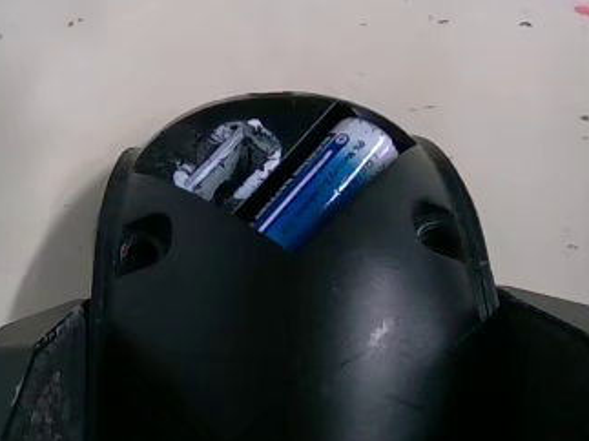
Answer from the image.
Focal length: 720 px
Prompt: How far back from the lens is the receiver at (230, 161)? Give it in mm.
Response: 107 millimeters

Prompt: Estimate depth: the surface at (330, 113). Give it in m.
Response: 0.113 meters

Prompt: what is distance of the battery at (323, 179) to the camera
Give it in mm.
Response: 105 millimeters

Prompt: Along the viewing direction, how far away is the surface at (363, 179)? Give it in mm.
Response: 105 millimeters

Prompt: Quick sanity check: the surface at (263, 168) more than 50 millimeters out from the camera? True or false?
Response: true

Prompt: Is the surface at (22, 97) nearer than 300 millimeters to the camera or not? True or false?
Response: true

